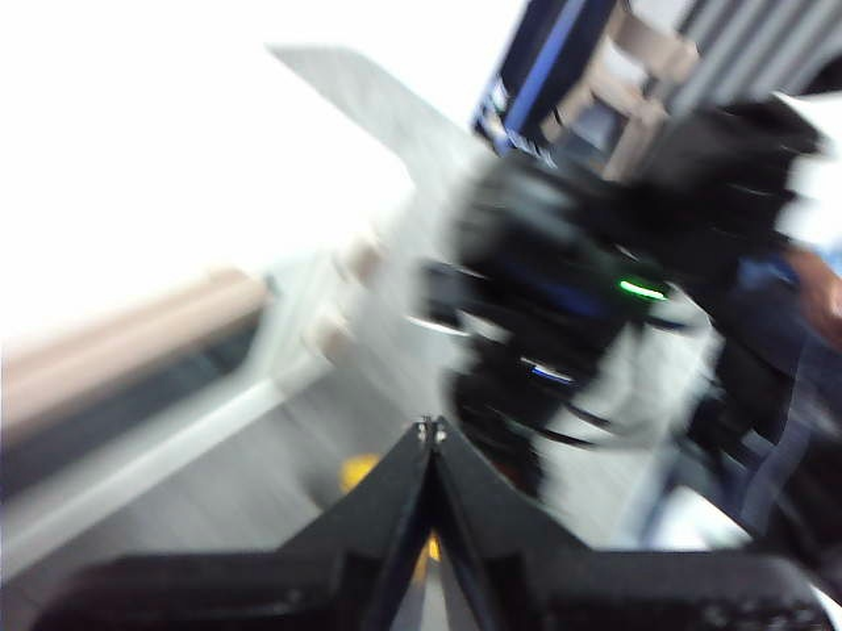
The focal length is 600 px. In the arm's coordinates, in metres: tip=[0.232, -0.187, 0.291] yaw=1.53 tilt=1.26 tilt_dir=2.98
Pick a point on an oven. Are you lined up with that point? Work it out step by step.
Oven: pixel (146, 356)
Where the gripper would land if it went straight down: (326, 630)
Offset right in the image ~ -0.081 m
Offset up in the image ~ 0.089 m
Image right, in the arm's axes = (cos(yaw), sin(yaw)) = (cos(1.53), sin(1.53)) = (0.041, 0.999)
Image up, in the arm's axes = (-sin(yaw), cos(yaw)) = (-0.999, 0.041)
Move = offset right * image right + offset up * image up = -0.081 * (0.041, 0.999) + 0.089 * (-0.999, 0.041) = (-0.092, -0.077) m
New position = tip + move = (0.232, -0.187) + (-0.092, -0.077) = (0.140, -0.264) m
Distance to move = sqrt((-0.092)**2 + (-0.077)**2) = 0.120 m
Lined up (within 0.02 m)? 0.120 >= 0.02, so no
